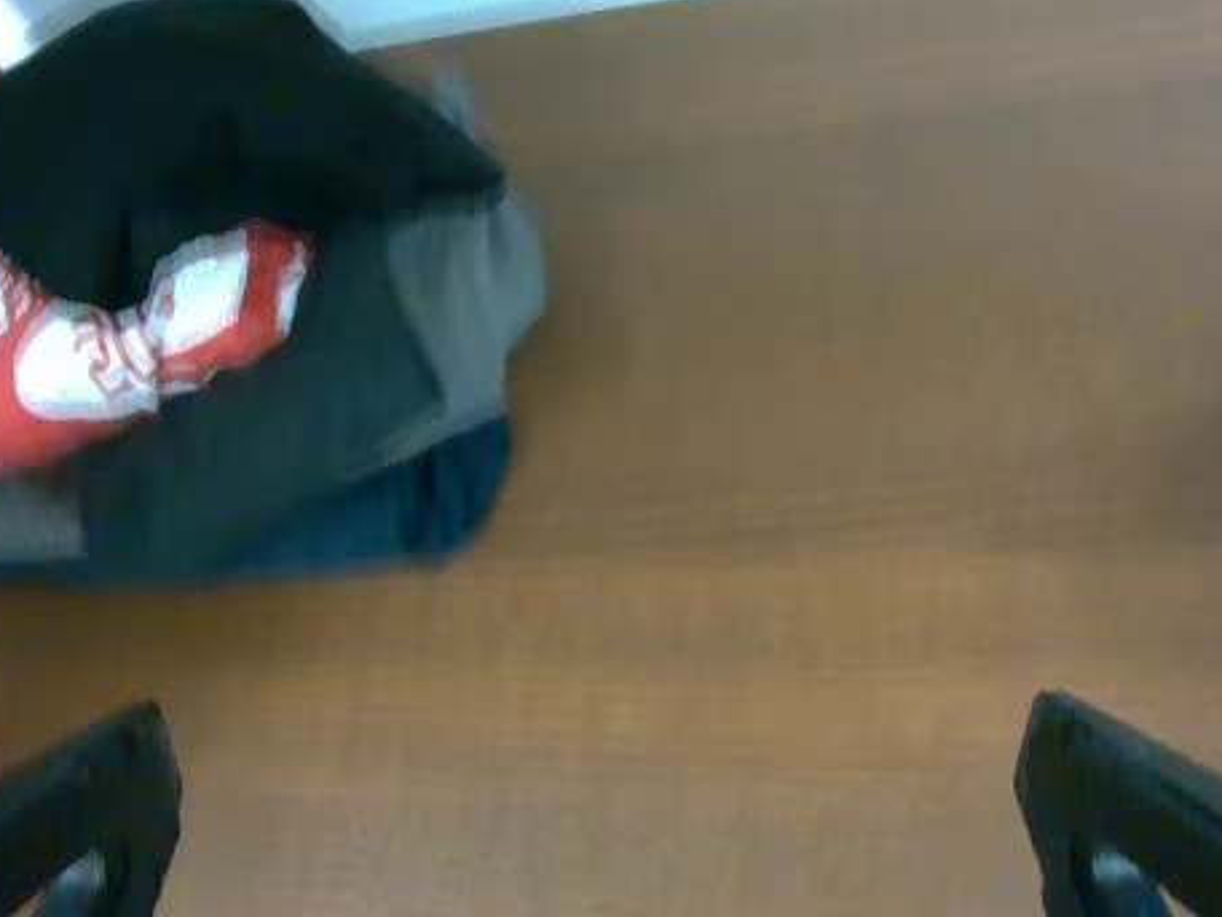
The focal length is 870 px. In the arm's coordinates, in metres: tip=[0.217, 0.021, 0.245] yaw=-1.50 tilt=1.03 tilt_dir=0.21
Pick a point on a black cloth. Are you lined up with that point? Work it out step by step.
Black cloth: at (188, 121)
Where the gripper would land if it went straight down: (753, 904)
Offset right in the image: about -0.174 m
Offset up in the image: about 0.242 m
Image right, in the arm's axes = (cos(yaw), sin(yaw)) = (cos(-1.50), sin(-1.50)) = (0.071, -0.997)
Image up, in the arm's axes = (-sin(yaw), cos(yaw)) = (0.997, 0.071)
Move = offset right * image right + offset up * image up = -0.174 * (0.071, -0.997) + 0.242 * (0.997, 0.071) = (0.229, 0.191) m
Target = tip + move = (0.217, 0.021) + (0.229, 0.191) = (0.446, 0.212) m
Distance to move = sqrt(0.229^2 + 0.191^2) = 0.298 m
Lined up (within 0.02 m)? 0.298 >= 0.02, so no
